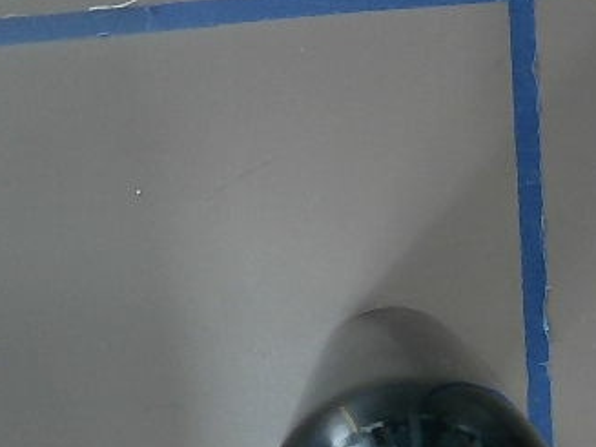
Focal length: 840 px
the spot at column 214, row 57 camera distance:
33.9 cm
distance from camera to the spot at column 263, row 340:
34.2 cm
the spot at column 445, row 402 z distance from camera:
18.9 cm
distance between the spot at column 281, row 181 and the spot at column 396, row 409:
16.4 cm
